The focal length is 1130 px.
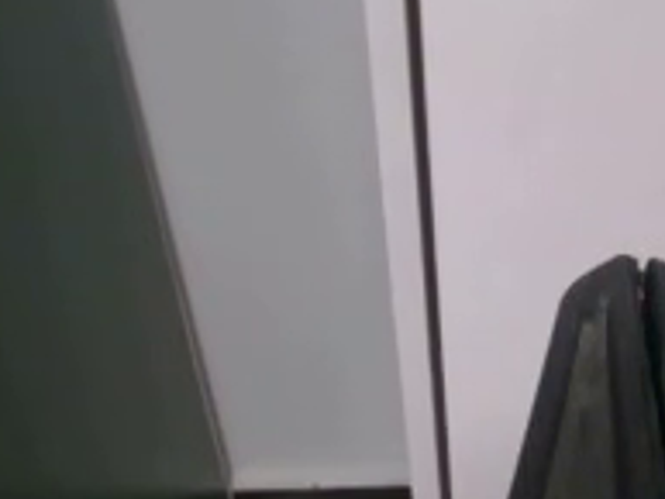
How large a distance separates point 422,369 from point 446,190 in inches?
2.83

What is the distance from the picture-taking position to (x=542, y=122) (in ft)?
1.051

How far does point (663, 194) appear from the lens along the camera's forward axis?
330mm

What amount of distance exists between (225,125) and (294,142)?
4.1 cm

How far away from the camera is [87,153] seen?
23.85 inches

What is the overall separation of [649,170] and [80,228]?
34.6cm

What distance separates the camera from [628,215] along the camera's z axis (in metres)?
0.336

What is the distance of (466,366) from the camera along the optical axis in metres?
0.377

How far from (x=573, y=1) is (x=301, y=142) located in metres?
0.407

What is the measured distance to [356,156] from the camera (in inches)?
27.33

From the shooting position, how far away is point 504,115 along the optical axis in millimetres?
320

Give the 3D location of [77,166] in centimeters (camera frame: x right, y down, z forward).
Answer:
(-12.3, -3.9, 59.5)

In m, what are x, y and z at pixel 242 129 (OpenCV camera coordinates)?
(-0.051, -0.070, 0.696)

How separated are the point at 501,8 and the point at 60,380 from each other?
13.19 inches

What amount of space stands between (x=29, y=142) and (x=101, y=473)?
179 millimetres

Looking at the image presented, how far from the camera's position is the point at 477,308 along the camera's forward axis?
1.186 feet

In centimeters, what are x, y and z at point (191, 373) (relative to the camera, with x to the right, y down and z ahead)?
(-9.2, 8.3, 77.5)

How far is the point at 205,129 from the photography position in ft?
2.294
